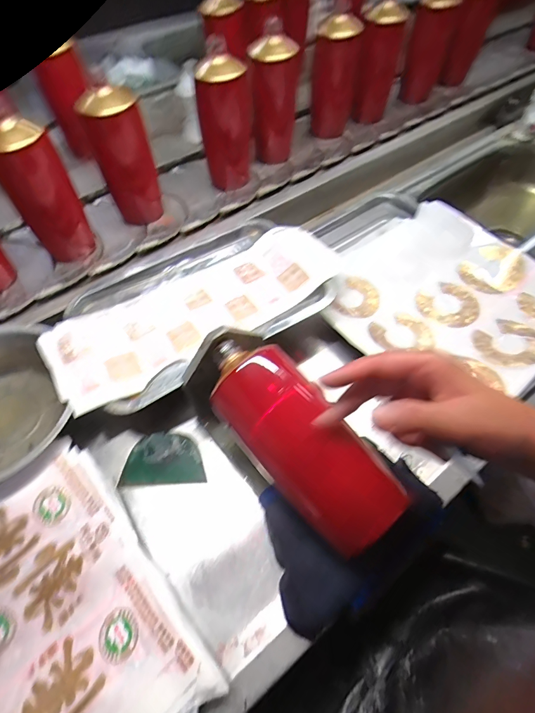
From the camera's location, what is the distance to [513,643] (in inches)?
8.85

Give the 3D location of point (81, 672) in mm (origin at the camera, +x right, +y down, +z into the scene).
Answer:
(-152, 258, 305)

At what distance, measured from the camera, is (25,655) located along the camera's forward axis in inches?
12.44

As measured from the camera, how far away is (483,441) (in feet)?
0.790

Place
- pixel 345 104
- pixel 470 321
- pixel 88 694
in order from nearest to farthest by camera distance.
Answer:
pixel 88 694 < pixel 470 321 < pixel 345 104

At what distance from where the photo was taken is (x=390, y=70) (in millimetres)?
692

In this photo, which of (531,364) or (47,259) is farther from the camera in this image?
(47,259)

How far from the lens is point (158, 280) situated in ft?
1.695

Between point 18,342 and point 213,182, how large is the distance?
42.1cm

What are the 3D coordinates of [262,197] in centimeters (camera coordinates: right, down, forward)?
(-1.0, -28.2, 66.1)

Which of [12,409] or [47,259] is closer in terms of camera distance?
[12,409]

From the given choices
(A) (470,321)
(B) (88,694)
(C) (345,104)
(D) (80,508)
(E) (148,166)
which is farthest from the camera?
(C) (345,104)

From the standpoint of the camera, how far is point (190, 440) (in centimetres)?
42.6

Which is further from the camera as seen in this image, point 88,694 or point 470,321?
point 470,321

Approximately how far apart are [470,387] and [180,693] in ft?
1.028

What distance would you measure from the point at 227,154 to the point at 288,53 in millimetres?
170

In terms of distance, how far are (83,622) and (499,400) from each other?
0.379 metres

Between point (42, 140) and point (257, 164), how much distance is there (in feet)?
1.239

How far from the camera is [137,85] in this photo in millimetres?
886

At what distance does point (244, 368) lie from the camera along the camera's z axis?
1.087ft

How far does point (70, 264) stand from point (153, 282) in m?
0.159

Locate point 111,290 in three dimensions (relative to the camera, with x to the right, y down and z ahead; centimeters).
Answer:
(-21.0, -8.8, 50.2)

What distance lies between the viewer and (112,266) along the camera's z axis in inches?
22.08
